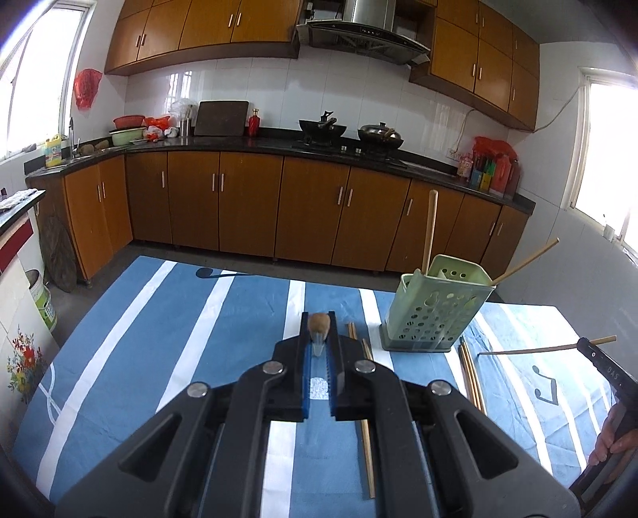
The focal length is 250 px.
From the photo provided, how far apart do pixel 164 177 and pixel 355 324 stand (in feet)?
5.058

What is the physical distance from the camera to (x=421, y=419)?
6.1 cm

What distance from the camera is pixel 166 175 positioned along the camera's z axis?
1.298 m

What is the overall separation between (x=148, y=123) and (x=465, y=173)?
8.955 ft

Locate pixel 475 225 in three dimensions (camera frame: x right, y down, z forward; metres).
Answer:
(1.137, -0.252, 1.498)

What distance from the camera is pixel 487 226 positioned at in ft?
4.911

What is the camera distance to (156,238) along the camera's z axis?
5.025 feet

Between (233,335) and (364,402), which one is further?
(233,335)

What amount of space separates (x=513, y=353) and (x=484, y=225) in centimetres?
147.8

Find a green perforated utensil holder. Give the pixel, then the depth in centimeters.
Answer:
[433, 309], 30.3 centimeters

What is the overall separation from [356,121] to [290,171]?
2.675ft

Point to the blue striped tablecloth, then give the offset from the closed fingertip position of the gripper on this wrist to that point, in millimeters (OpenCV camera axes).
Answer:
(180,339), offset (-196, 78, 165)

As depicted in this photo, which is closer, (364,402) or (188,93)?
(364,402)

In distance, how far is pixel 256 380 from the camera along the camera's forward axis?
0.069 meters

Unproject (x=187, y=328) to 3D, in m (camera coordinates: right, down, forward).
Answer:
(-0.194, 0.101, 0.317)

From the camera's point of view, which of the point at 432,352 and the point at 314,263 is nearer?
the point at 432,352

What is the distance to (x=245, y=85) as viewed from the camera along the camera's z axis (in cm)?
150.7

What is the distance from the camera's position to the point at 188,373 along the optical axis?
25.5cm

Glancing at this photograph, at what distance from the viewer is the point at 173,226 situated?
4.871 ft
